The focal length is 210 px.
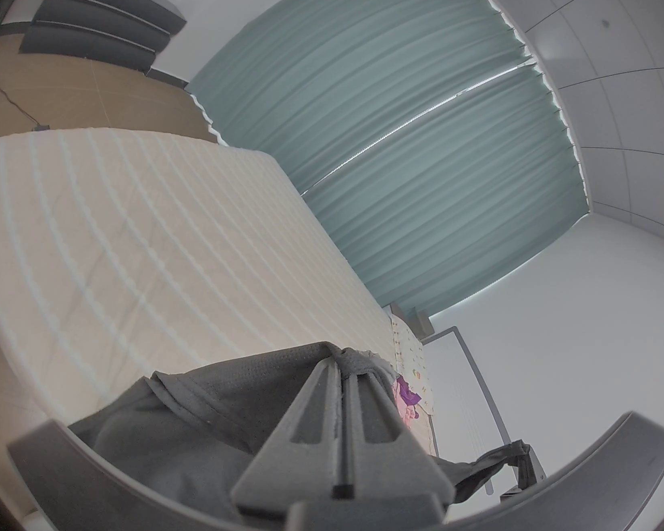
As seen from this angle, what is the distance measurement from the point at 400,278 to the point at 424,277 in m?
0.23

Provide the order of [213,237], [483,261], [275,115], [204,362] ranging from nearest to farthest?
[204,362] → [213,237] → [275,115] → [483,261]

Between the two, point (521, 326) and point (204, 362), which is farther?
point (521, 326)

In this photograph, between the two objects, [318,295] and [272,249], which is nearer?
[272,249]

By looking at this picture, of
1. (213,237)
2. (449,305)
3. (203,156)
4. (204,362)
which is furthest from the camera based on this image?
(449,305)

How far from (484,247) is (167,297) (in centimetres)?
216.2

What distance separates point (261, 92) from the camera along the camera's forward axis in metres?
1.38

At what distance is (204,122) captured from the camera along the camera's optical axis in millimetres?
1501

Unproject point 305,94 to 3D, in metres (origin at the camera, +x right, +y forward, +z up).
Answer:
(-0.231, 1.357, 1.358)

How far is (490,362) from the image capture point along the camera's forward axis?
1.18 m

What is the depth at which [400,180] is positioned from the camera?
1.53 meters

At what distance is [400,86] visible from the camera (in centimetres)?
122.3

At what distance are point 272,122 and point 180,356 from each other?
70.86 inches

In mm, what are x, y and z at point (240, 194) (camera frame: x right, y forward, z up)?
(-354, 742, 268)

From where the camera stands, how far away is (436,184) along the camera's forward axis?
1.49 meters

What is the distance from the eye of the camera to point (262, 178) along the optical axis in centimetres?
98.5

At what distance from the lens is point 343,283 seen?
1.20 metres

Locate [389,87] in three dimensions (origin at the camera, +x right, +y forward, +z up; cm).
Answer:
(42.9, 124.3, 136.2)

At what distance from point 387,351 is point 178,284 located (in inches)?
46.50

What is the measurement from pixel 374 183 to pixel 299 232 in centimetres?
87.0

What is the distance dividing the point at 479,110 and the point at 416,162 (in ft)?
2.38

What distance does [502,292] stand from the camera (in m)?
1.57

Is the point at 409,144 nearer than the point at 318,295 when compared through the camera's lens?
No
